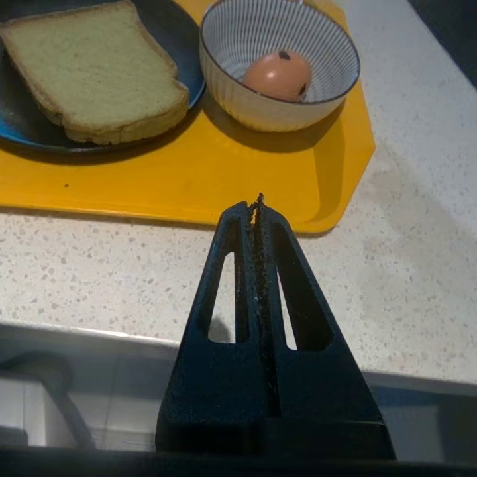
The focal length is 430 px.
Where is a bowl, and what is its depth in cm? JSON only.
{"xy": [250, 28], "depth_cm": 34.2}
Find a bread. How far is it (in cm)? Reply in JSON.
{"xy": [94, 65], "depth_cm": 29.9}
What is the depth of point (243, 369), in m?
0.080
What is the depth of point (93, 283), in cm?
26.4
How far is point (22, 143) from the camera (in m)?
0.278
